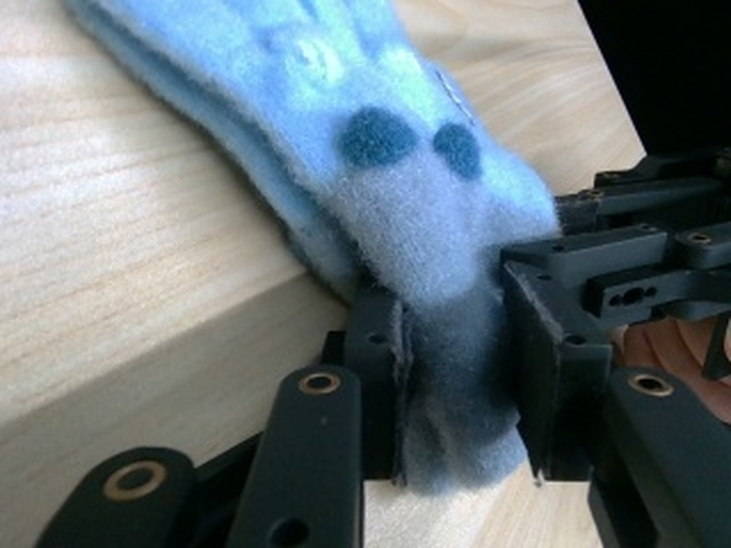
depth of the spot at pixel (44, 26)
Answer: Depth: 9 cm.
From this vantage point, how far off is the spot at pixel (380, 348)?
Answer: It's roughly 7 cm from the lens.
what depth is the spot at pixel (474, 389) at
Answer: Approximately 9 cm.
